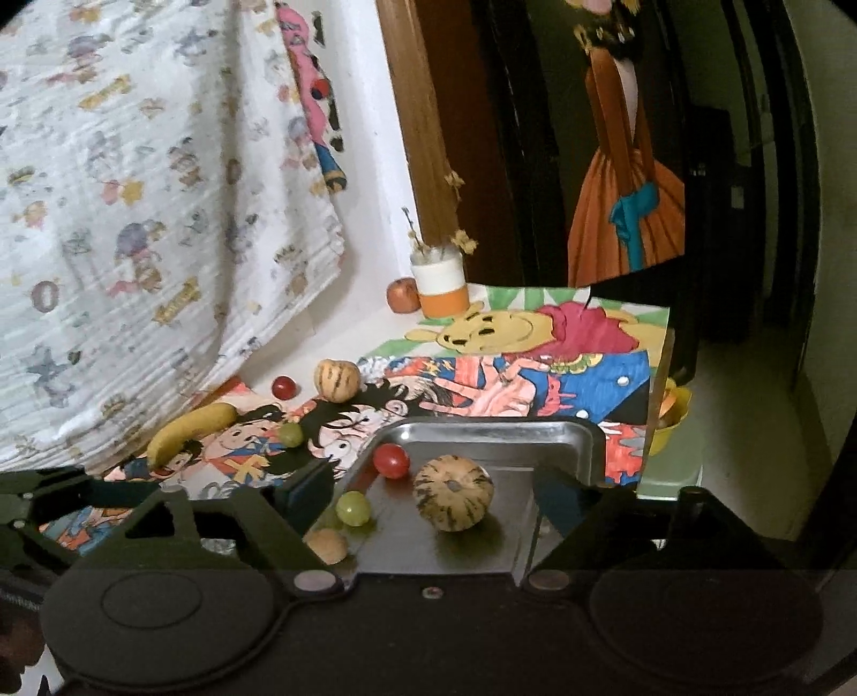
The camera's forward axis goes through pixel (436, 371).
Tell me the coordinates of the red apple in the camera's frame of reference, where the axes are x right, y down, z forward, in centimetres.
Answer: (-5.1, -12.5, 67.0)
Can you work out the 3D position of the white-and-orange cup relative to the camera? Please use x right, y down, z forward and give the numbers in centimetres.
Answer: (1.1, -12.9, 60.5)
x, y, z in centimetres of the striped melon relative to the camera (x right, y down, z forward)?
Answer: (1.2, 8.0, 23.9)
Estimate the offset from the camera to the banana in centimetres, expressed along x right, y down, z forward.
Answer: (-29.0, 7.2, 41.3)
